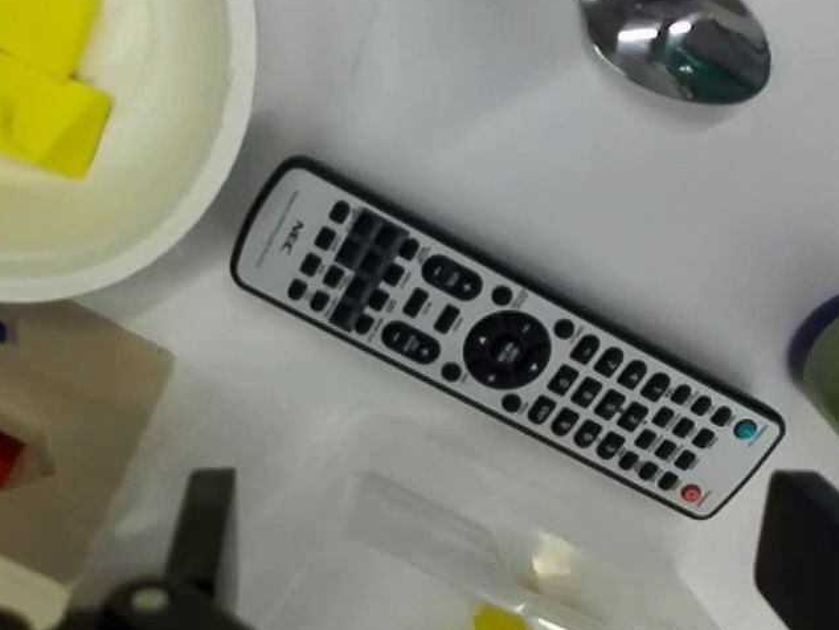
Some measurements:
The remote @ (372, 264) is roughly 0.05 m across.
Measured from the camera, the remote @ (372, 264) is 0.33 m away.
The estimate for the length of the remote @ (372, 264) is 0.21 m.
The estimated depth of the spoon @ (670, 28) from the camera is 0.29 m.
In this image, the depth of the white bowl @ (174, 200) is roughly 0.28 m.
